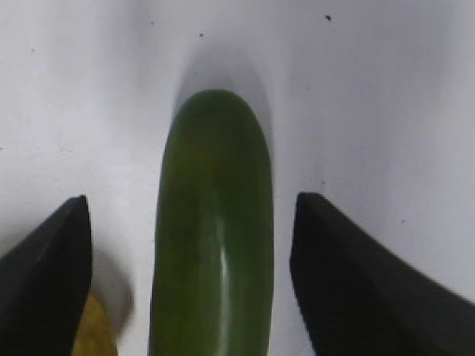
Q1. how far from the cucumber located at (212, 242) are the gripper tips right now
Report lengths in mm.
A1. 34 mm

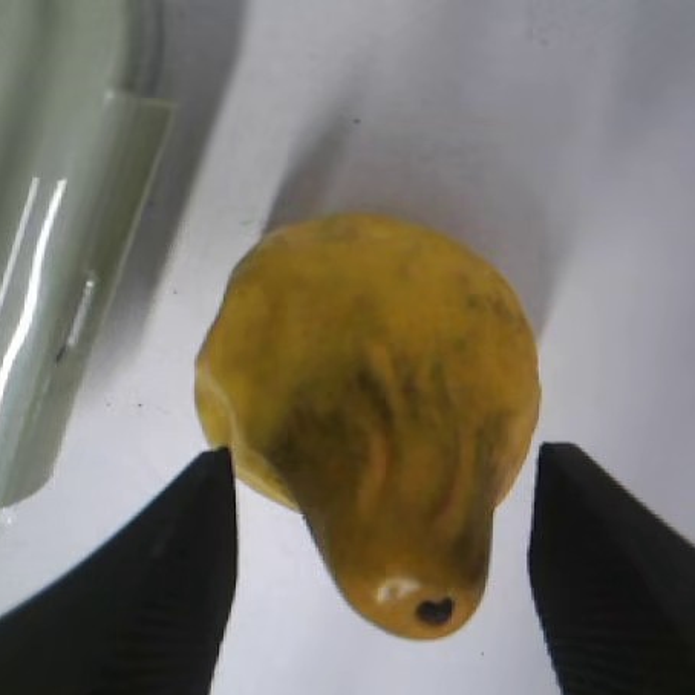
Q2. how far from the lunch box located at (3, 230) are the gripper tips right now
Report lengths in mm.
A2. 77 mm

